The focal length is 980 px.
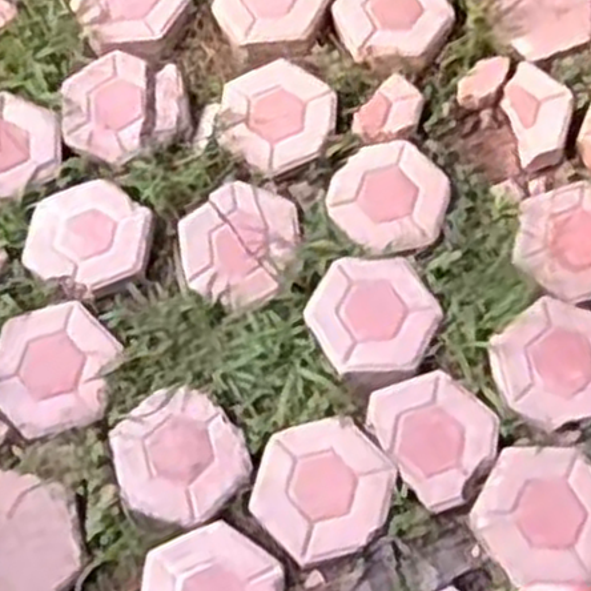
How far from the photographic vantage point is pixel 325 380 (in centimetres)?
154.2

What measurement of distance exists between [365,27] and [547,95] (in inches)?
13.41

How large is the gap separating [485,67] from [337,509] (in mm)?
800

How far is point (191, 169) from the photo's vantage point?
164.0cm

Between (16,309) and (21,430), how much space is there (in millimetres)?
196

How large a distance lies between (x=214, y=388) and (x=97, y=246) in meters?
0.301

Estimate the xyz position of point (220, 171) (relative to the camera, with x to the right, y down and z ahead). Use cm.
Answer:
(-12.7, -21.0, 164.3)

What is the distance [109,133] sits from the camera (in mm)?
1651

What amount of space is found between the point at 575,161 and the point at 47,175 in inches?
35.11

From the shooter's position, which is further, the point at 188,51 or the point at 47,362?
the point at 188,51

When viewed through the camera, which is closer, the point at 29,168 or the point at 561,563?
the point at 561,563

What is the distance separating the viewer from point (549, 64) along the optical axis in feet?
5.627

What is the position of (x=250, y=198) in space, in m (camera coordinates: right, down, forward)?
(-0.074, -0.161, 1.627)

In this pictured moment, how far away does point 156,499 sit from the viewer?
1480 mm

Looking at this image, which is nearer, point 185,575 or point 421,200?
point 185,575

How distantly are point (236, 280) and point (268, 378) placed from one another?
0.167 metres

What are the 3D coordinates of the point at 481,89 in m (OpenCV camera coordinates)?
(0.324, -0.359, 1.692)

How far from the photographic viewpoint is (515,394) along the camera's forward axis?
1.519 meters

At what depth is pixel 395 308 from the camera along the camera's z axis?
5.136 ft

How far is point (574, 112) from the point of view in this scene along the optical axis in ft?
5.480

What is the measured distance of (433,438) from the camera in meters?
1.488
